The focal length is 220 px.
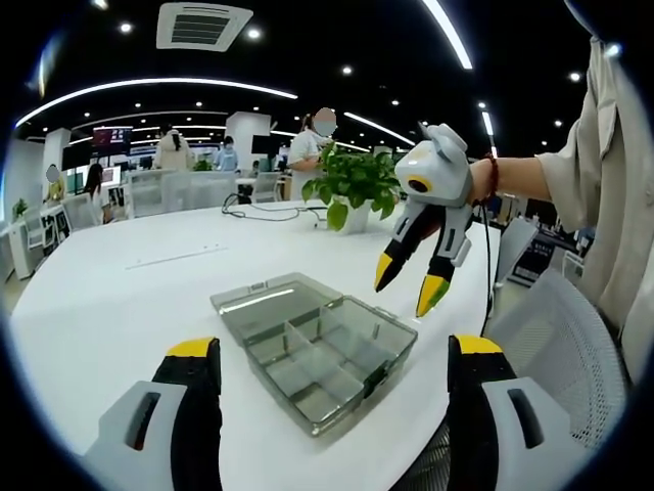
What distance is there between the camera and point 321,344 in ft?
0.84

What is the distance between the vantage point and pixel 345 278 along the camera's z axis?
1.442 feet

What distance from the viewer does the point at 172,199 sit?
84.9cm

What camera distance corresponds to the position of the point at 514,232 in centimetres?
105.2

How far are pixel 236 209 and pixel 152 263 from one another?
66.1 cm

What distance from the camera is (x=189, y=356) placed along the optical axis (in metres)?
0.07

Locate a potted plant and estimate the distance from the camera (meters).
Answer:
(352,185), 0.685 meters

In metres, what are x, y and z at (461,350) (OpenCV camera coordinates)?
(0.060, 0.049, 0.079)

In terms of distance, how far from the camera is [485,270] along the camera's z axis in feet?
1.78

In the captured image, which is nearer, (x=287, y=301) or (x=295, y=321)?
(x=295, y=321)

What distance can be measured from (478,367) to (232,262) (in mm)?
483

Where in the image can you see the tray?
[325,354]

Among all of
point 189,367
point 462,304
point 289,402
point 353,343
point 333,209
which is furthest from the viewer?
point 333,209

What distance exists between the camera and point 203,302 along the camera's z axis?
0.30 m

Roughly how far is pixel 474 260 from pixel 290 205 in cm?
97.7

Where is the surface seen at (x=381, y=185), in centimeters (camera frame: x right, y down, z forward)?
(16.0, -19.2, 67.1)

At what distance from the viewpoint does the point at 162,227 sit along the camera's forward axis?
0.63 m

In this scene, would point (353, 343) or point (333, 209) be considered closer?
point (353, 343)

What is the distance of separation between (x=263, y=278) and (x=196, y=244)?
274 millimetres
